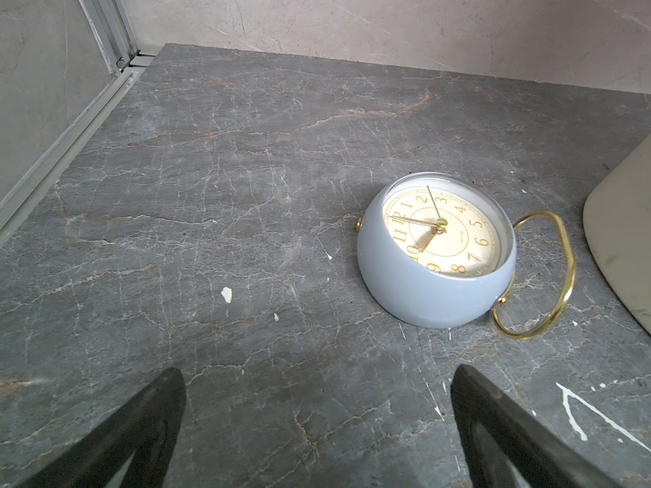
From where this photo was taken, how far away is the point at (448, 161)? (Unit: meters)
Approximately 0.267 meters.
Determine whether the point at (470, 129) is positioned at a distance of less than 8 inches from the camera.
nope
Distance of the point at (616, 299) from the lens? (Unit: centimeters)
The depth is 20.1 centimeters.
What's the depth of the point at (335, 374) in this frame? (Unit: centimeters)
The camera is 15.4 centimeters from the point at (335, 374).
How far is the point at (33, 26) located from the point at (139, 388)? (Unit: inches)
About 13.8 inches.
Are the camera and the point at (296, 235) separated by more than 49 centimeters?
nope
